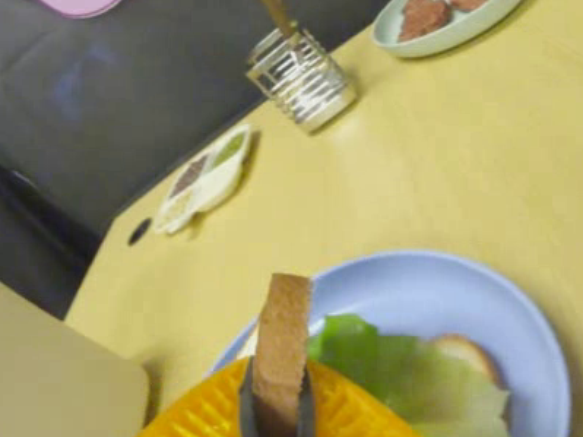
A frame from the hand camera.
Compare the depth of the spot at pixel x=319, y=192 and the spot at pixel x=374, y=310; which is closer to the camera?
A: the spot at pixel x=374, y=310
B: the spot at pixel x=319, y=192
A: the spot at pixel x=374, y=310
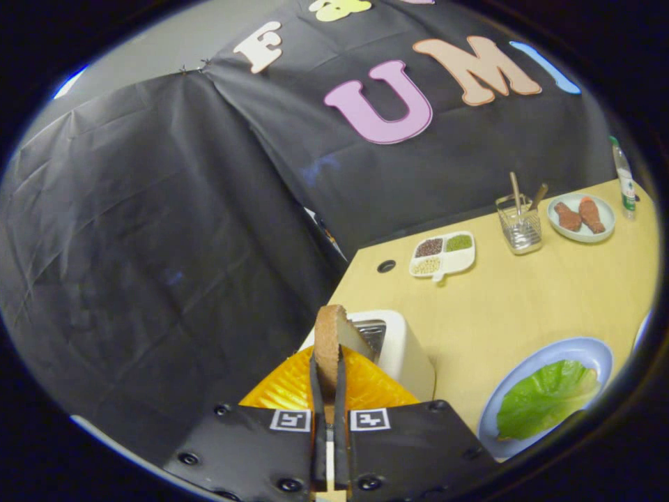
Compare the depth of the spot at pixel x=521, y=221 and the spot at pixel x=378, y=125; which is closer to the camera?
A: the spot at pixel x=521, y=221
B: the spot at pixel x=378, y=125
A: the spot at pixel x=521, y=221
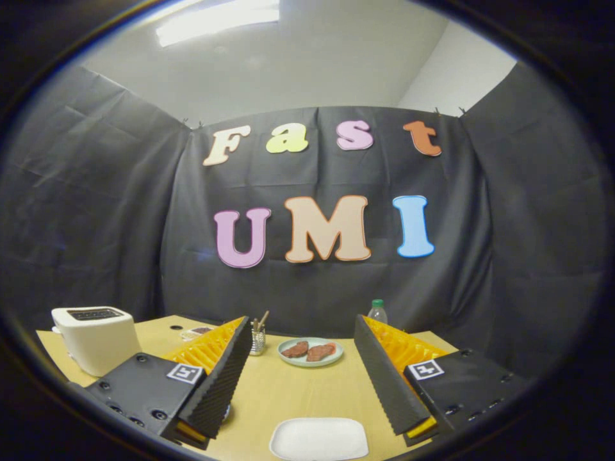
Compare the depth of the spot at pixel x=321, y=221 and the spot at pixel x=230, y=97; which is closer to the camera?
A: the spot at pixel x=230, y=97
B: the spot at pixel x=321, y=221
B: the spot at pixel x=321, y=221
